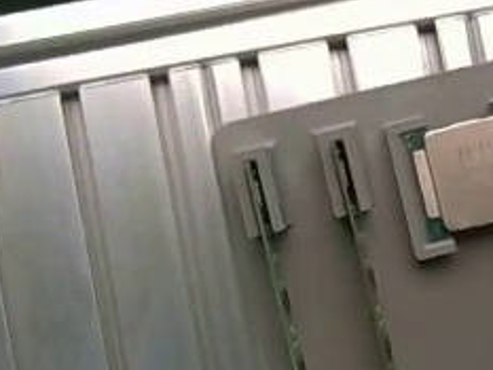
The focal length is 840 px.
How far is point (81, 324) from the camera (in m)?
0.36
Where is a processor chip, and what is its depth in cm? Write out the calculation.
Position in the image: (481, 178)
Opposite edges: (465, 121), (489, 222)
Size in pixels = √((489 − 465)² + (222 − 121)²) = 104 px
Actual size ≈ 4.3 cm
Depth = focal length × actual size / size in pixels = 840 × 4.3 / 104 = 34.7 cm
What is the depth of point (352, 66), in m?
0.37
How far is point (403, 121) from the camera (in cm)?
35.0
